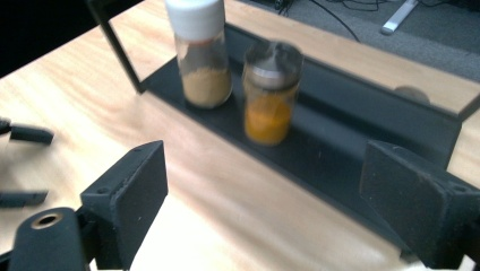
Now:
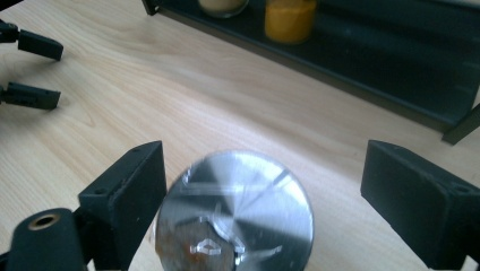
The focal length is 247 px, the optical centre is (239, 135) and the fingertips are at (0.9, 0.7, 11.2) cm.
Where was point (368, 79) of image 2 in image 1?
[336, 188]
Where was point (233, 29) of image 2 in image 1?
[215, 123]
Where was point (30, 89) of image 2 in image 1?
[18, 196]
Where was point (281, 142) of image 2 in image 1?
[253, 254]
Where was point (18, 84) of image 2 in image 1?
[7, 192]
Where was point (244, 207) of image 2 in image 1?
out of view
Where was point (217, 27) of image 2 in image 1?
[200, 119]
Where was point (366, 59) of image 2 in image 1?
[336, 163]
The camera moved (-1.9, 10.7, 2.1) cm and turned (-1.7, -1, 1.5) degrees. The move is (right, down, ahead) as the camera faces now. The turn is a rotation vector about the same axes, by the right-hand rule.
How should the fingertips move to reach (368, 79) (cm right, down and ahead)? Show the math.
Match in image 1: (336, 188)
Lens distortion: small
With the camera's turn undone = (336, 188) rotated by (1.7, 1, -1.5) degrees = (342, 178)
Shift in y = 178 − 79 = 99 px
Pixels from centre = 178 − 135 = 43 px
Depth = (focal length × move down − pixels from centre × move ahead) / shift = (247 × 10.7 − 43 × 2.1) / 99 = (2642.9 − 90.3) / 99 = 2552.6 / 99 = 25.8 cm
Right of the camera = (x − centre x) × depth / focal length = (368 − 239) × 25.8 / 247 = 13.5 cm
Down from the camera = (y − centre y) × depth / focal length = (79 − 135) × 25.8 / 247 = -5.8 cm
From the fingertips = (right, down, depth) − fingertips = (13.5, -5.8, 25.8) − (0.9, 0.7, 11.2) = (12.6, -6.5, 14.6) cm
Would the fingertips close on that exact spot? no
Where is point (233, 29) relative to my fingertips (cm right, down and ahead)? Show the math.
Match in image 1: (215, 123)
Lens distortion: small
With the camera's turn undone = (215, 123) rotated by (1.7, 1, -1.5) degrees = (219, 116)
Shift in y = 116 − 29 = 87 px
Pixels from centre = 116 − 135 = -19 px
Depth = (focal length × move down − pixels from centre × move ahead) / shift = (247 × 10.7 − (-19) × 2.1) / 87 = (2642.9 − (-39.9)) / 87 = 2682.8 / 87 = 30.8 cm
Right of the camera = (x − centre x) × depth / focal length = (233 − 239) × 30.8 / 247 = -0.7 cm
Down from the camera = (y − centre y) × depth / focal length = (29 − 135) × 30.8 / 247 = -13.2 cm
From the fingertips = (right, down, depth) − fingertips = (-0.7, -13.2, 30.8) − (0.9, 0.7, 11.2) = (-1.6, -13.9, 19.6) cm
Would the fingertips close on that exact spot? no
